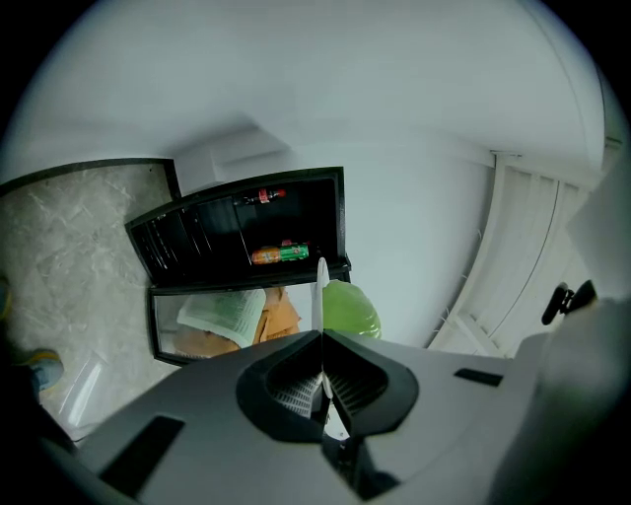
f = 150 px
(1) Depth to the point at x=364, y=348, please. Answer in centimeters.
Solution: Approx. 6.8 cm.
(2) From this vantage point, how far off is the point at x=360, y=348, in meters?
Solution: Approx. 0.069 m.
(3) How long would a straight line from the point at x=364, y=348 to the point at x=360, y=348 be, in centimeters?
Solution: Approx. 0.2 cm.
